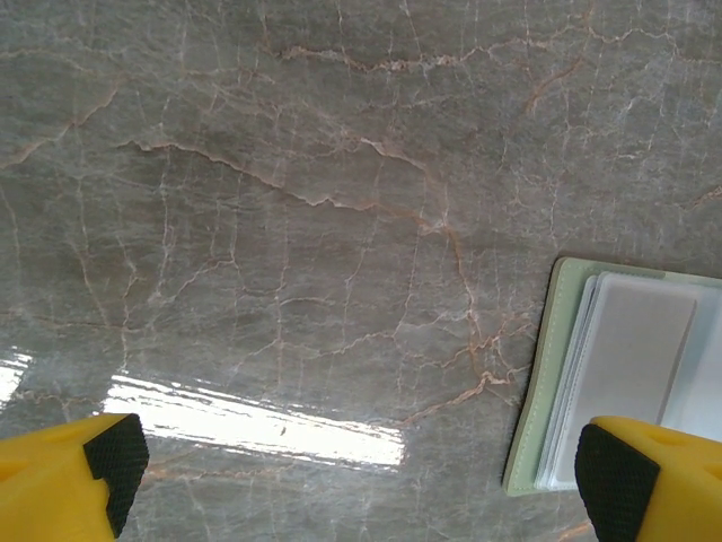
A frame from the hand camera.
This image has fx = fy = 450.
the spot at pixel (718,357) distance from lens - 22.2 cm
the spot at pixel (545,525) depth (from camera) - 20.7 cm
depth to the spot at pixel (653,359) - 20.5 cm
